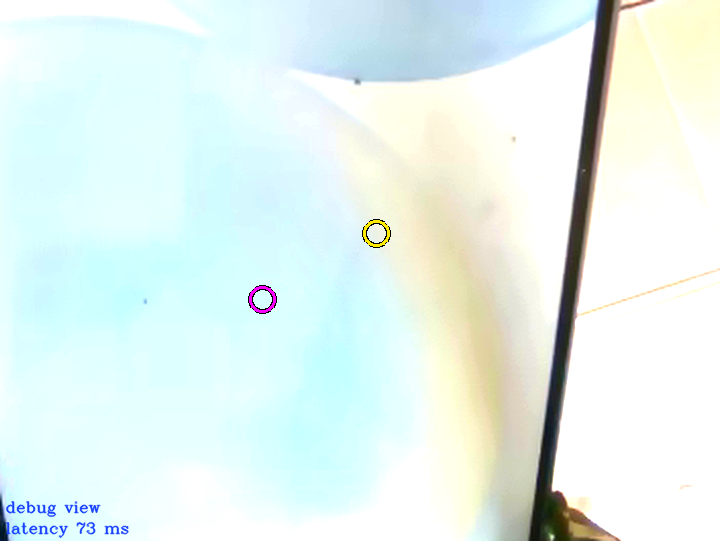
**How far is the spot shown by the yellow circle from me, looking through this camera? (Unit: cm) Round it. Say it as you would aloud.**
Eight centimetres

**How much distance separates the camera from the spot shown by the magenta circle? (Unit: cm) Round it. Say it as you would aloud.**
Eight centimetres

